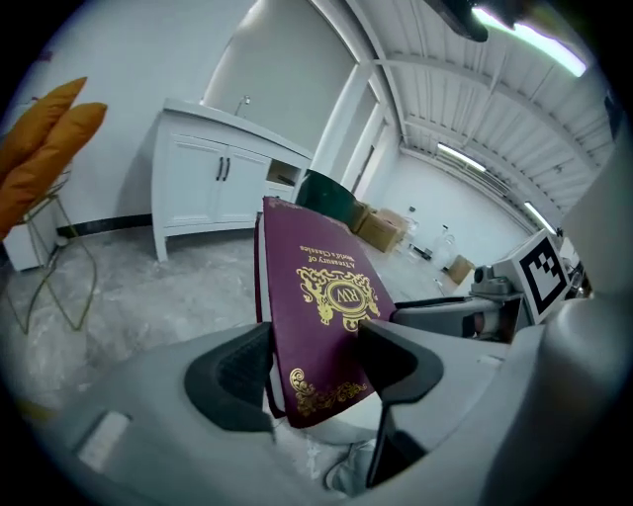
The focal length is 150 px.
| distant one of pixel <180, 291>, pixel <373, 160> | pixel <373, 160> |
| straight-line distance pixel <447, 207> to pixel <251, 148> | 4.60 m |
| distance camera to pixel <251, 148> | 0.67 m |
